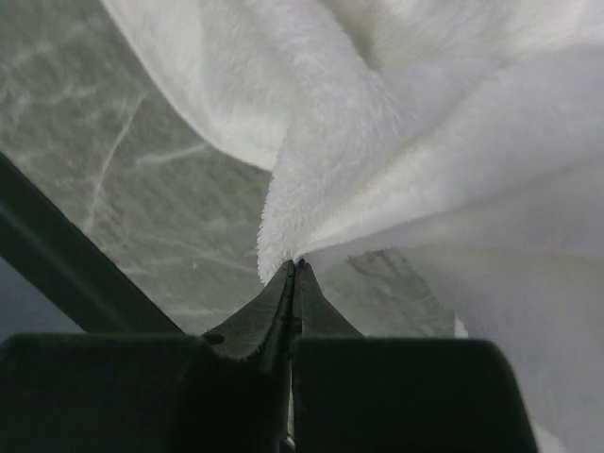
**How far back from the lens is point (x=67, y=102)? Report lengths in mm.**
about 237 mm

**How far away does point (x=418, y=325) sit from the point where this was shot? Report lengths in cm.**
about 23.5 cm

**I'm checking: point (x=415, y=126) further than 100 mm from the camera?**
yes

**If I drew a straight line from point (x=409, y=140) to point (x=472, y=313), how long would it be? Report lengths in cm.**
about 9.4 cm

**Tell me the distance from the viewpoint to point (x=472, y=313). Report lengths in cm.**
about 18.8 cm

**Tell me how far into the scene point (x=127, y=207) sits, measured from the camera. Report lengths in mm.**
about 268 mm

